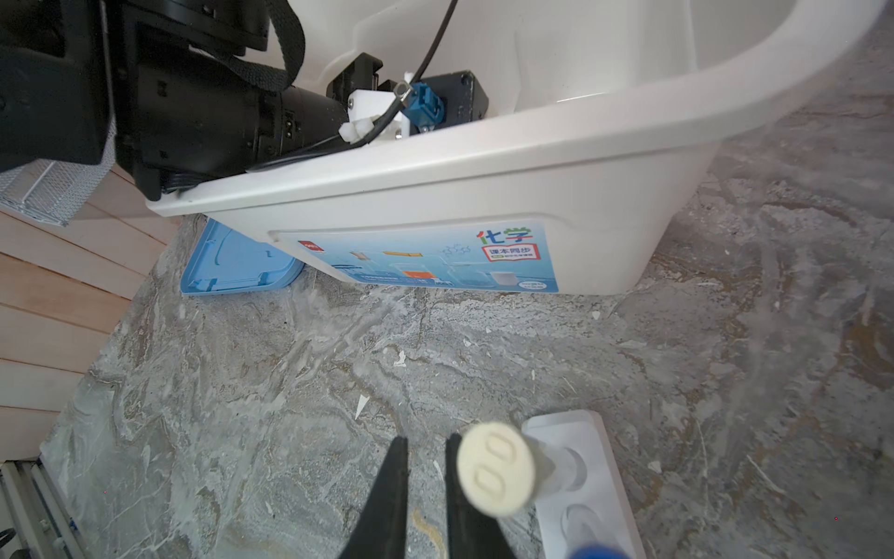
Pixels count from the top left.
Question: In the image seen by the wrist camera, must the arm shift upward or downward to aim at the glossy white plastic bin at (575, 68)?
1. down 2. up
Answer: 2

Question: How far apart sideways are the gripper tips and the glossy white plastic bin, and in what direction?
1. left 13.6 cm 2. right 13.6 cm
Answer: 2

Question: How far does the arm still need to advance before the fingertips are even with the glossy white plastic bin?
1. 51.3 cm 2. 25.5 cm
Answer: 2

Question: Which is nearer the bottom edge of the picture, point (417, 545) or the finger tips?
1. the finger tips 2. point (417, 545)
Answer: 2

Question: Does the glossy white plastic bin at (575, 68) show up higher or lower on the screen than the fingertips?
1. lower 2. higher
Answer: 2

